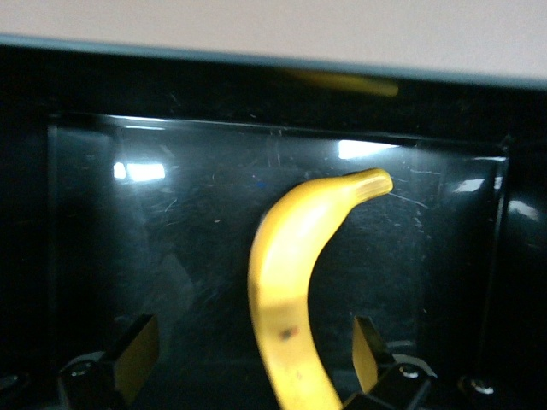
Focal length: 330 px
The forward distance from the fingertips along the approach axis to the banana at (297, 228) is 1 inch.
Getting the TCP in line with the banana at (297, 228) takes 1 inch right and 2 inches up.
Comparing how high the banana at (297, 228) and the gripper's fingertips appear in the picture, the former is higher.
